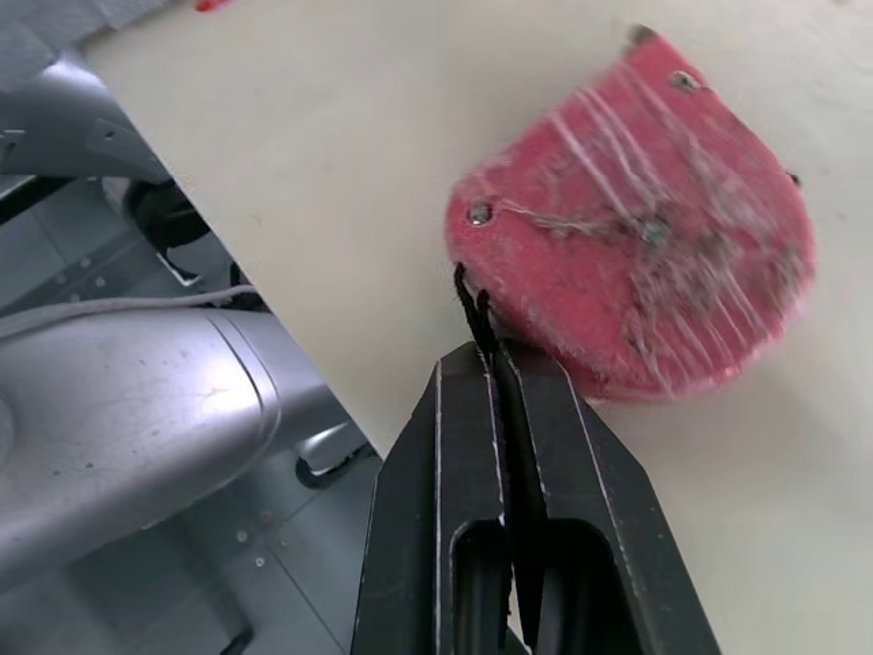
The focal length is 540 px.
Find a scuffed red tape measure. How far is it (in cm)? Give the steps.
Pixel: (634, 235)
Endpoints: (539, 120), (744, 365)
Size in pixels = √((744 − 539)² + (365 − 120)²) = 319 px
Real size ≈ 5.5 cm
Distance from the camera = focal length × real size / size in pixels = 540 × 5.5 / 319 = 9.3 cm
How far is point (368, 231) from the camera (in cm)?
11.3
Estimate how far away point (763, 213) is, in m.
0.091
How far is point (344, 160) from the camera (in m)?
0.117
